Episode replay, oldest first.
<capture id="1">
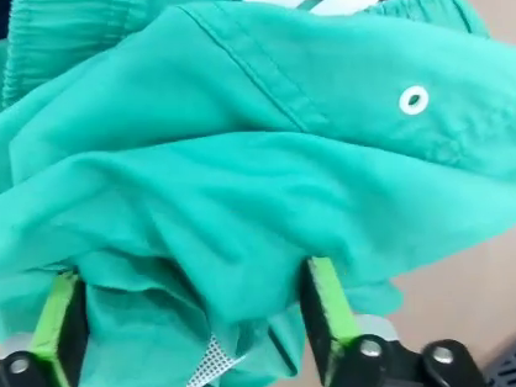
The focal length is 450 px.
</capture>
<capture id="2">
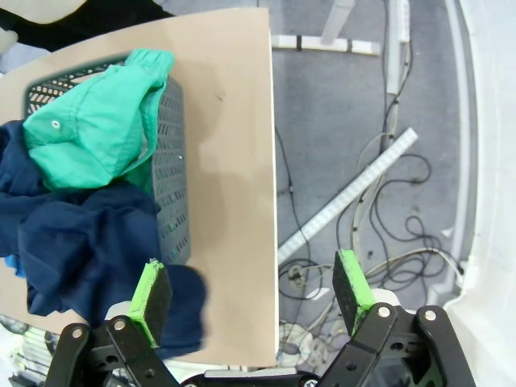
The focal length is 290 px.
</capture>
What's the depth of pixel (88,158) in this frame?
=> ~250mm
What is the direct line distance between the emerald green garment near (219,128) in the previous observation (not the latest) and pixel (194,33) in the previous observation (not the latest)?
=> ~30mm
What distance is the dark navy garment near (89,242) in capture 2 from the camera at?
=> ~231mm
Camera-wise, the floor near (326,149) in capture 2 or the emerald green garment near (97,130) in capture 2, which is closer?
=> the emerald green garment
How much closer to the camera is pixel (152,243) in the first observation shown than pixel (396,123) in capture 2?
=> 1096mm
